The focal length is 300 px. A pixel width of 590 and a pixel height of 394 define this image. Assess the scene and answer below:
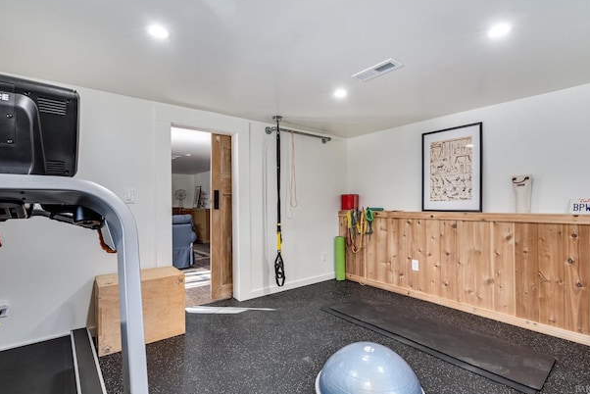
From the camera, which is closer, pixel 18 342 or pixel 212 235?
pixel 18 342

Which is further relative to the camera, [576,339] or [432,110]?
[432,110]

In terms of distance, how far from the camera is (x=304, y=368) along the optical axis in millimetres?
2162

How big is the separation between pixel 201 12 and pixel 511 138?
3133mm

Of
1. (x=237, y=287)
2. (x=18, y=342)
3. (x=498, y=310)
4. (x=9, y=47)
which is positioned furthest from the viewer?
(x=237, y=287)

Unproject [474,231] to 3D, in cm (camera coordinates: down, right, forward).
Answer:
(38, 195, 324)

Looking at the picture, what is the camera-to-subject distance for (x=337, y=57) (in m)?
2.16

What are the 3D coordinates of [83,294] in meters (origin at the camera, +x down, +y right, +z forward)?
(0.88, -1.90, 2.71)

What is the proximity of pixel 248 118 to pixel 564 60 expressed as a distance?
298 centimetres

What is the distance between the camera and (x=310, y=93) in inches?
113

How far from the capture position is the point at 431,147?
3.73m

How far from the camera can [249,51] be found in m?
2.07

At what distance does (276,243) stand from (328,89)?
2.10 meters

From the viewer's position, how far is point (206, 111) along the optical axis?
3429mm

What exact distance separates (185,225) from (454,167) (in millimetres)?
4396

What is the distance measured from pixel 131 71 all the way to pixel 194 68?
0.52m

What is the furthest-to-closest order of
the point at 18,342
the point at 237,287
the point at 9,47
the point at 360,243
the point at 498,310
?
the point at 360,243 → the point at 237,287 → the point at 498,310 → the point at 18,342 → the point at 9,47

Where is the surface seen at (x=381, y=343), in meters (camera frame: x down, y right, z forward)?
(1.22, 0.72, 2.51)

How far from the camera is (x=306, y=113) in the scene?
3499 millimetres

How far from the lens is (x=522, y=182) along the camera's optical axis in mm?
2925

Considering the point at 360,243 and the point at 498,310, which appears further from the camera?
the point at 360,243

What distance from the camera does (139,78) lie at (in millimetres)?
2516

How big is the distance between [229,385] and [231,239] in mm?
2035
